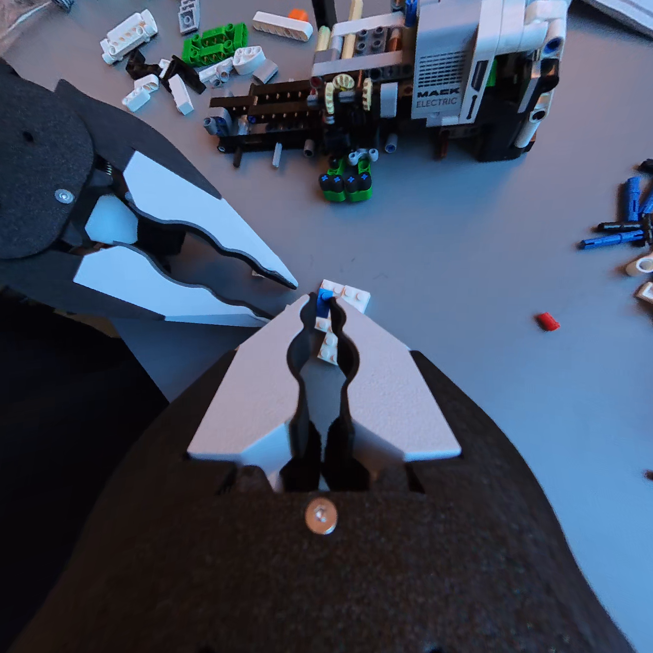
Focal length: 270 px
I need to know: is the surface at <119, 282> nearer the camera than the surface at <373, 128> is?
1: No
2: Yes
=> 2: Yes
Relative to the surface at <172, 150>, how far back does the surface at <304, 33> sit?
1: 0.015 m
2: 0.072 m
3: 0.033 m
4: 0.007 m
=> 2: 0.072 m
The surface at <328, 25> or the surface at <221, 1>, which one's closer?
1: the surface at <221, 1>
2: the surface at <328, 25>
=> 2: the surface at <328, 25>
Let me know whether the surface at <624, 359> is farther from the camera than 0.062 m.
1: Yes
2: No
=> 1: Yes
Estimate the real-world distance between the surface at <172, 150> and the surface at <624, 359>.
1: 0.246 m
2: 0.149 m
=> 1: 0.246 m
